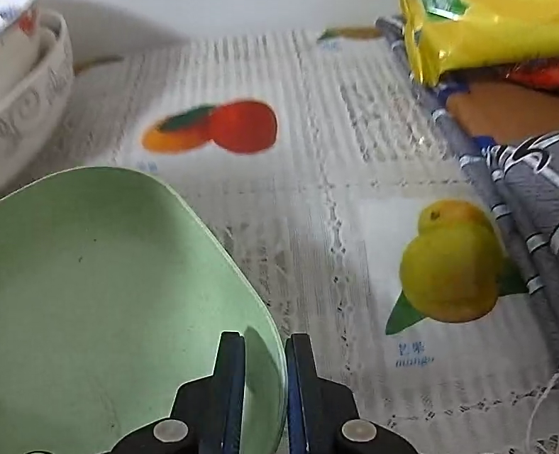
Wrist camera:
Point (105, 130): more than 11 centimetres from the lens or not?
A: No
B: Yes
B: Yes

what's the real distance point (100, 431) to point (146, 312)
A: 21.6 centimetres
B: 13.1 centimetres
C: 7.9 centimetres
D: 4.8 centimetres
D: 4.8 centimetres

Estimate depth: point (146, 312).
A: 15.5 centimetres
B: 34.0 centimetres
A: 15.5 centimetres

